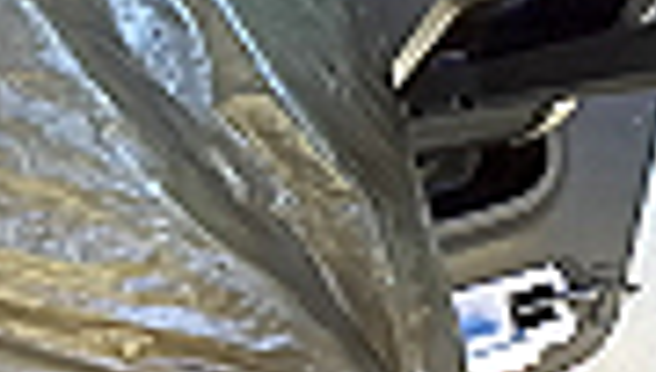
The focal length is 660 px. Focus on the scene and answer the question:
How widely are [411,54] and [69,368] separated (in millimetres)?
217

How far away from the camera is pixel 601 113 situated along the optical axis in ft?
1.735

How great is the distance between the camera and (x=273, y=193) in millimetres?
136

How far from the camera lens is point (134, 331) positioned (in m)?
0.119

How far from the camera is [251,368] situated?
121mm

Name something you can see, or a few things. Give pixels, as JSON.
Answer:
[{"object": "trash bag", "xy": [61, 200]}]

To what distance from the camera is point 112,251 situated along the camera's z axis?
0.396 ft

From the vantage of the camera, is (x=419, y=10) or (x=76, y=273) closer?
(x=76, y=273)

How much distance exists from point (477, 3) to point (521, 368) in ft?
1.064

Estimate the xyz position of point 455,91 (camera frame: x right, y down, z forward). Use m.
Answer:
(0.055, -0.041, 0.286)

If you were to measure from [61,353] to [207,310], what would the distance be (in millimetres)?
27

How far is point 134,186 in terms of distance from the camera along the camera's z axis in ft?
0.405

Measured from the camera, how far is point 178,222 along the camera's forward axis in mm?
123

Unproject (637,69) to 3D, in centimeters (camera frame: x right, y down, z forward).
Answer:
(9.6, -3.6, 20.8)

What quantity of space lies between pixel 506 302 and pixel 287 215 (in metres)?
0.391

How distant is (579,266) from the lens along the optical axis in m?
0.511

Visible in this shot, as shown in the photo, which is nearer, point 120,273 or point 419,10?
point 120,273

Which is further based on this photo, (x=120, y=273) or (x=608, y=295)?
(x=608, y=295)
